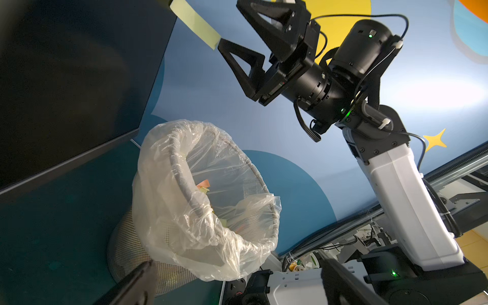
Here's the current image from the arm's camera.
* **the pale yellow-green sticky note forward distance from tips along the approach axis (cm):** 20
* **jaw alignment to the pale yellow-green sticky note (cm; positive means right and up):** [-7, +15]
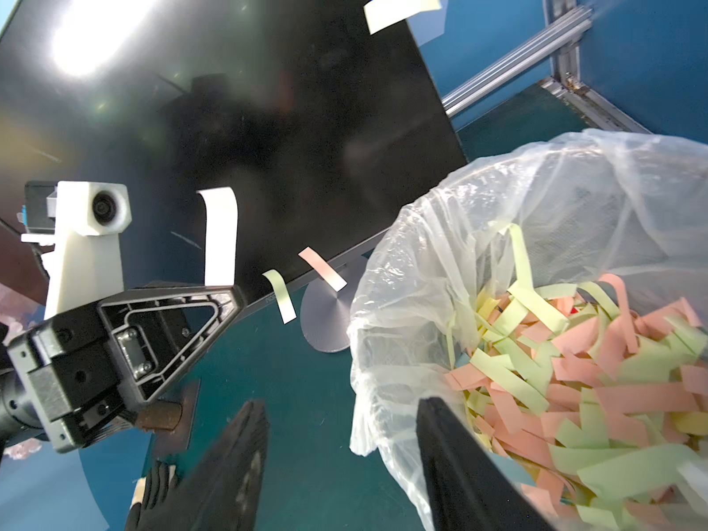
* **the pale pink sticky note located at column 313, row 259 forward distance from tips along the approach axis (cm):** 29
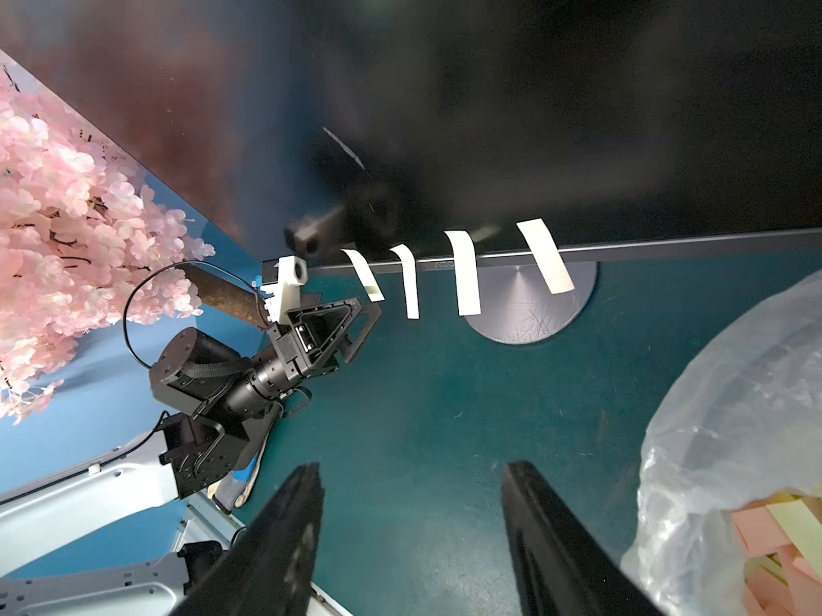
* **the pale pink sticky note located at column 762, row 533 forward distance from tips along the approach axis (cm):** 7
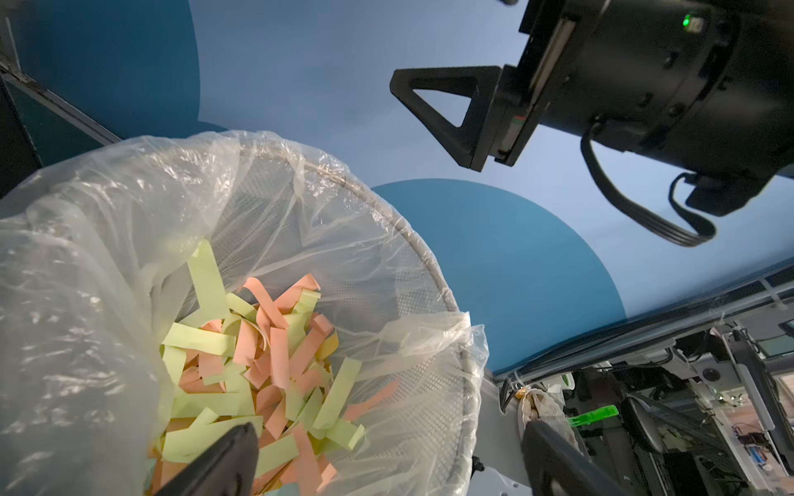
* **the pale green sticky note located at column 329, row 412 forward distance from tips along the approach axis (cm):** 12
